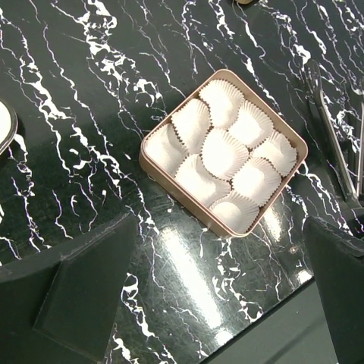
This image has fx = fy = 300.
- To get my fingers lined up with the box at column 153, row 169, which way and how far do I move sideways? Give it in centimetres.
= 9.1 left
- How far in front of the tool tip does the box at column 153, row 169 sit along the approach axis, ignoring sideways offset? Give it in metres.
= 0.181
